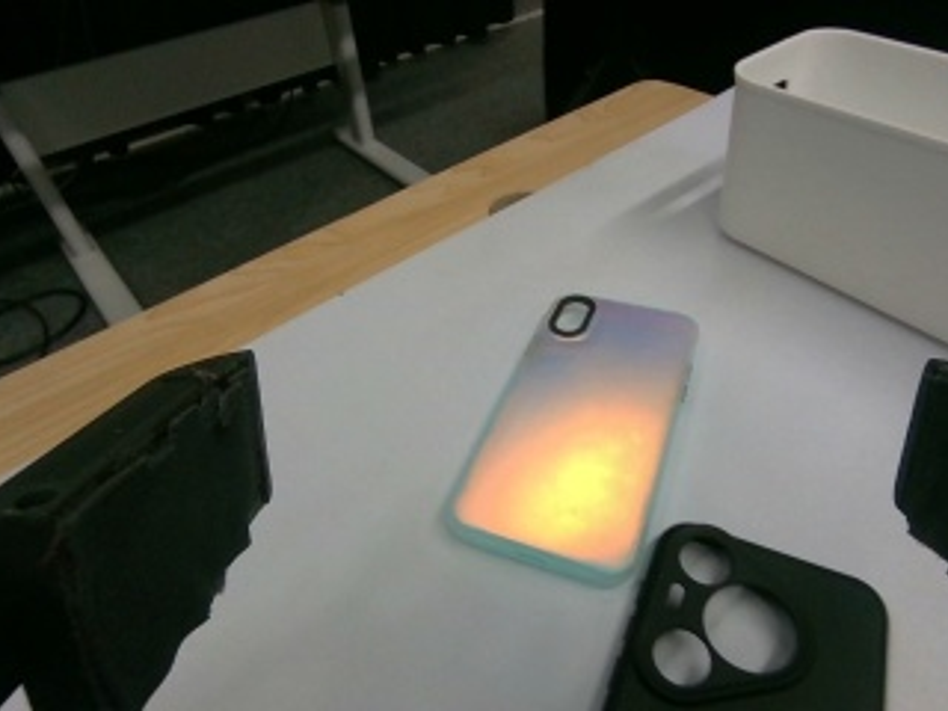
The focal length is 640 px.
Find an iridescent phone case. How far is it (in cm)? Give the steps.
Pixel: (579, 434)
Opposite edges: (500, 407), (661, 455)
Span in the image = sqrt((661 - 500)^2 + (455 - 407)^2) = 168 px
Physical span: about 7.2 cm
Distance = focal length * physical span / span in the image = 640 * 7.2 / 168 = 27.4 cm
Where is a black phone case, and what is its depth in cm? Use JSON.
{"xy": [753, 629], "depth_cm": 20.7}
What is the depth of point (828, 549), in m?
0.234
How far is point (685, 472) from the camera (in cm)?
26.0
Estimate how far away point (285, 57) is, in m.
1.532
